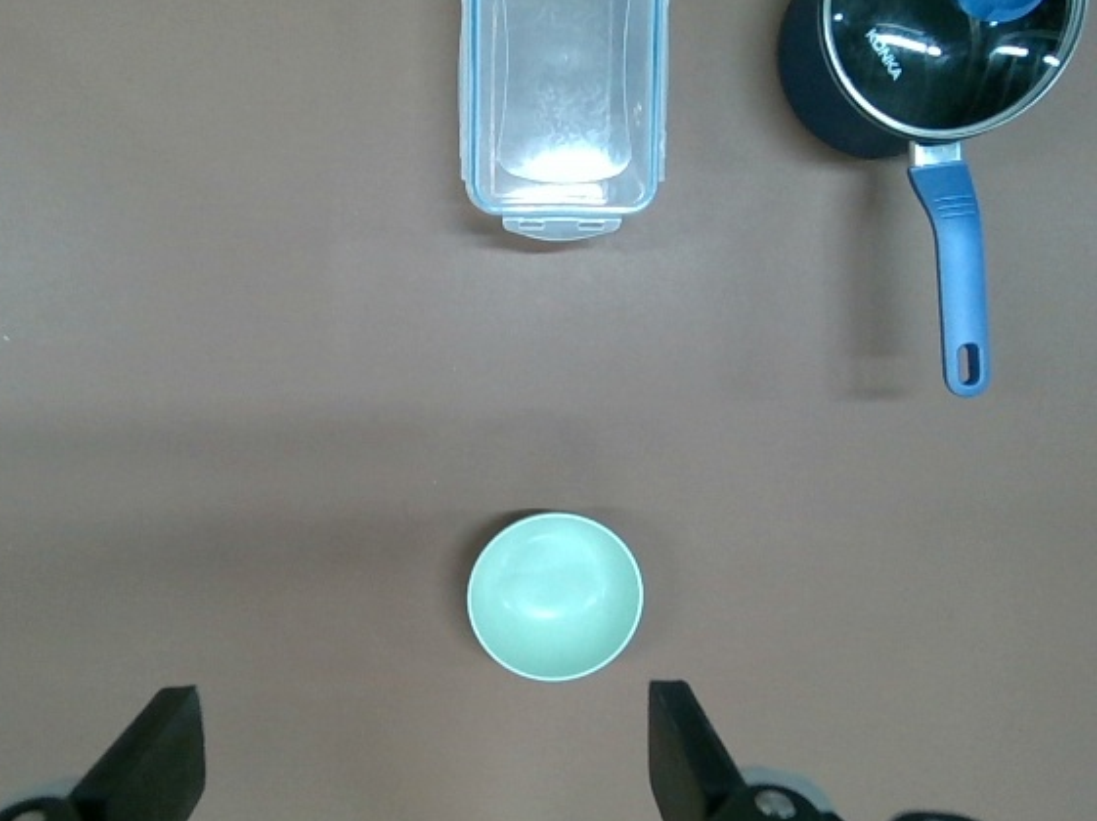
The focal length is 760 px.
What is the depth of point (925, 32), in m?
0.493
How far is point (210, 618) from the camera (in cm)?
62.8
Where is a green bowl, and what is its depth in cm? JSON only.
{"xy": [556, 593], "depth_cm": 61.9}
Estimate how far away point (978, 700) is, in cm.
64.0
